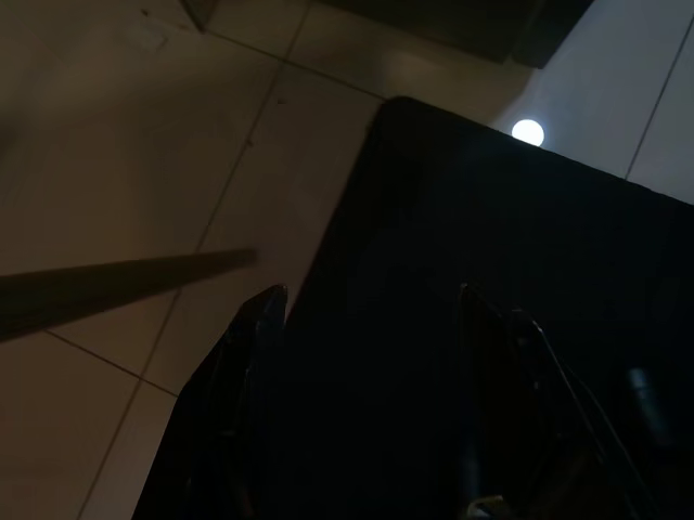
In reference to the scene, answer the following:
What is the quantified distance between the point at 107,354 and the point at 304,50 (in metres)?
0.641

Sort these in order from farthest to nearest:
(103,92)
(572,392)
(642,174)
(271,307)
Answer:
1. (103,92)
2. (642,174)
3. (271,307)
4. (572,392)

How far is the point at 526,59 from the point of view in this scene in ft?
2.265

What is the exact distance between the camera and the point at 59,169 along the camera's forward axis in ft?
2.672

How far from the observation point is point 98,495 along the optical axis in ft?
2.428

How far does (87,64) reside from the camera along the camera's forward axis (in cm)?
82.1

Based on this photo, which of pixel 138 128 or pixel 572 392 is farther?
pixel 138 128

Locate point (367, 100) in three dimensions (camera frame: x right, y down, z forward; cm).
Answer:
(3.5, -27.7, 74.6)

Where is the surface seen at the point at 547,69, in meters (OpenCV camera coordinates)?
(0.329, -0.314, 0.706)

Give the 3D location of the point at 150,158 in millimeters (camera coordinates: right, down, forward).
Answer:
(-362, -188, 793)

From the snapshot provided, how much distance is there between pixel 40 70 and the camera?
82.8cm

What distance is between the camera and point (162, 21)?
806mm

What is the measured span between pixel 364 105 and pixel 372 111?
0.68 inches

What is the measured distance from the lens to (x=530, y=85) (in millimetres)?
707

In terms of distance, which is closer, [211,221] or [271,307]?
[271,307]

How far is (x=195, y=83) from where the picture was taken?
79.3cm

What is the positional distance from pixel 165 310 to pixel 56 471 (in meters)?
0.342

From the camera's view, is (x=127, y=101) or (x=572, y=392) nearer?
(x=572, y=392)

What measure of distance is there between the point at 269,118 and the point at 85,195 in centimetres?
37.7

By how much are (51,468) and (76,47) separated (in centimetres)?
78.0

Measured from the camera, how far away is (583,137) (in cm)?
69.1

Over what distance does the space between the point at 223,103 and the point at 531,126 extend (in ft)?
1.750

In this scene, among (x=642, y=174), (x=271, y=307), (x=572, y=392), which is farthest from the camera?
(x=642, y=174)
